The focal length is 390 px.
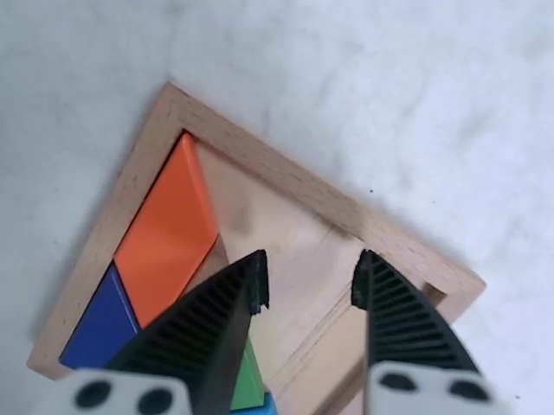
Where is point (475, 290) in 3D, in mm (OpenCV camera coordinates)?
(69, 30, 141)

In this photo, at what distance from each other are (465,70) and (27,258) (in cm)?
15.9

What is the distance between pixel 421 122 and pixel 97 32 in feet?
0.331

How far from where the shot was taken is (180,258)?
0.447ft

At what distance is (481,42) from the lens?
0.380 feet

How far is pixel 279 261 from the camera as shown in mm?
141

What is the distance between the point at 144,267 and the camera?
137 mm

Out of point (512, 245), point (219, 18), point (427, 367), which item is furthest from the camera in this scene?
point (512, 245)

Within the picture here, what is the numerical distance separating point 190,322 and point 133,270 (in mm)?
51

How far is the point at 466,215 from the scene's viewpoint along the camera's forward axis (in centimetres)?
13.4

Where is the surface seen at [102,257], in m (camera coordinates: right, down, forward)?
(-0.063, 0.017, 0.135)

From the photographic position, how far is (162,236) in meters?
0.133

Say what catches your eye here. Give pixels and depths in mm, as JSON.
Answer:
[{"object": "wooden tray", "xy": [286, 176], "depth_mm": 124}]

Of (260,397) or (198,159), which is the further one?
(260,397)

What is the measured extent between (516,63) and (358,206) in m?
0.063

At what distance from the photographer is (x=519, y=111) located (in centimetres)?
12.3

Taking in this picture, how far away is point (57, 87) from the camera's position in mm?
119
